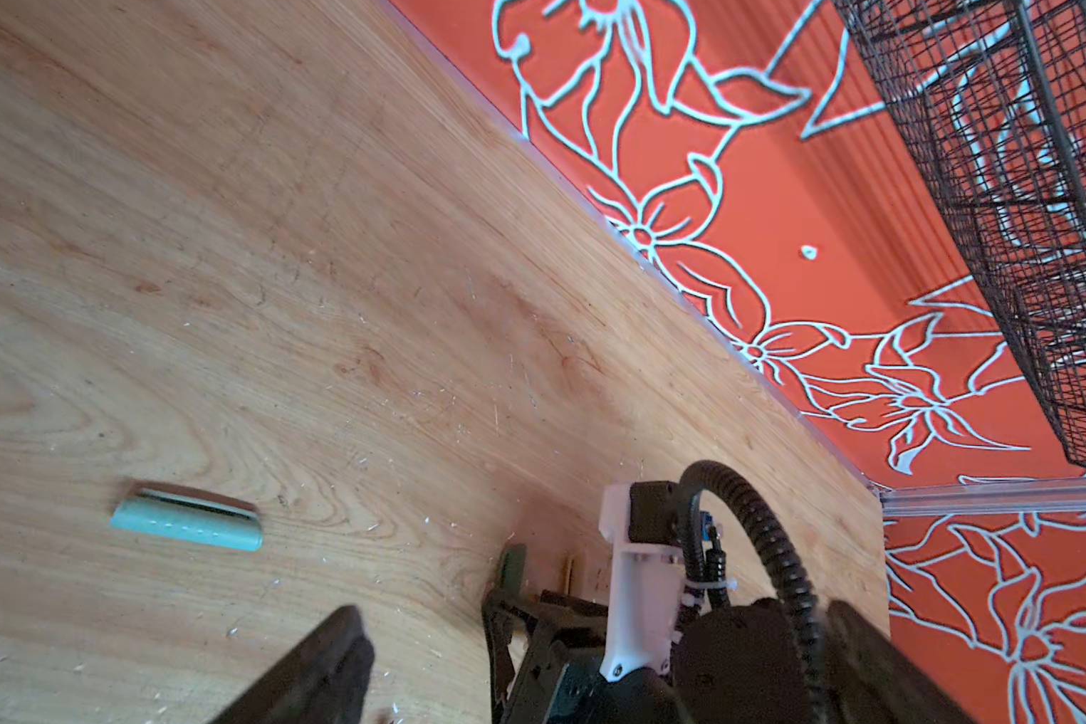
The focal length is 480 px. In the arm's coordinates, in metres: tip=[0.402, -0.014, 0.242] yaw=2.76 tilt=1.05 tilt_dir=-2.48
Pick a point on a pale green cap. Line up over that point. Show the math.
Pale green cap: pixel (187, 526)
Where the gripper would land: (294, 591)
Offset right in the picture ≈ -0.052 m
Offset up in the picture ≈ 0.028 m
Picture right, in the arm's axes = (cos(yaw), sin(yaw)) = (cos(2.76), sin(2.76)) = (-0.928, 0.372)
Picture up, in the arm's axes = (-sin(yaw), cos(yaw)) = (-0.372, -0.928)
Move = offset right * picture right + offset up * picture up = -0.052 * (-0.928, 0.372) + 0.028 * (-0.372, -0.928) = (0.038, -0.045) m
Target = tip + move = (0.402, -0.014) + (0.038, -0.045) = (0.440, -0.059) m
Distance to move = sqrt(0.038^2 + (-0.045)^2) = 0.059 m
Already lined up (within 0.02 m)? 0.059 >= 0.02, so no
